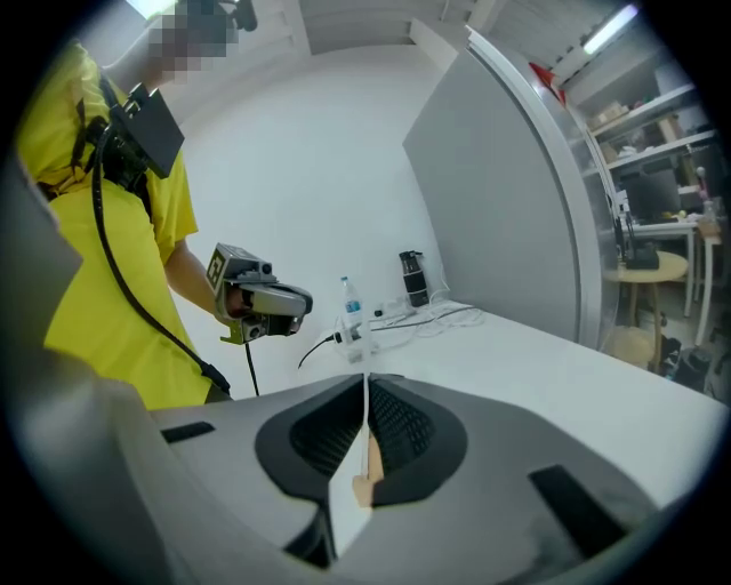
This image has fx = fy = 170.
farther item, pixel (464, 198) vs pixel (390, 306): pixel (390, 306)
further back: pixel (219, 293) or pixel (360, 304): pixel (360, 304)
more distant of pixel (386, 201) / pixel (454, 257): pixel (386, 201)
